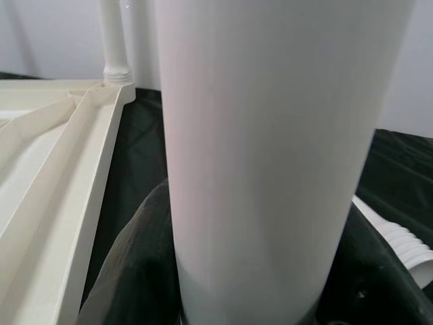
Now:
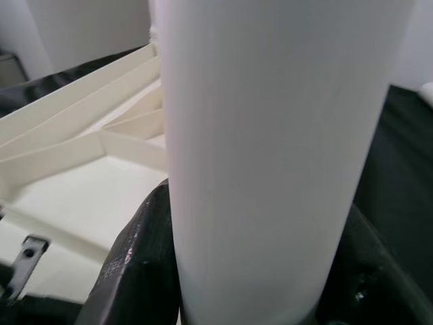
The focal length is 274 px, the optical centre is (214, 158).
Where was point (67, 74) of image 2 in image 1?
out of view
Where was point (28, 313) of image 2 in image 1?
out of view
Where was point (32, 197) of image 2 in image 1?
out of view
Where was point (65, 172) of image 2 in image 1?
out of view
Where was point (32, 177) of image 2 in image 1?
out of view
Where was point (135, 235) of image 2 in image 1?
on the gripper
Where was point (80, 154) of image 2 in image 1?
out of view
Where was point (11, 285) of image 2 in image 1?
out of view
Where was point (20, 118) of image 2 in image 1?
out of view
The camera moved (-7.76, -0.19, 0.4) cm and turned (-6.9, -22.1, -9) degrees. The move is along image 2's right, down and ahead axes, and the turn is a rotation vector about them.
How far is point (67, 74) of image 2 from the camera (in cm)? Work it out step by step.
Match in image 1: out of view, so can't triangulate
Estimated depth ≈ 50.8 cm
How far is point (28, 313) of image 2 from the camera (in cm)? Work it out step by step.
Match in image 1: out of view, so can't triangulate
Estimated depth ≈ 14.5 cm
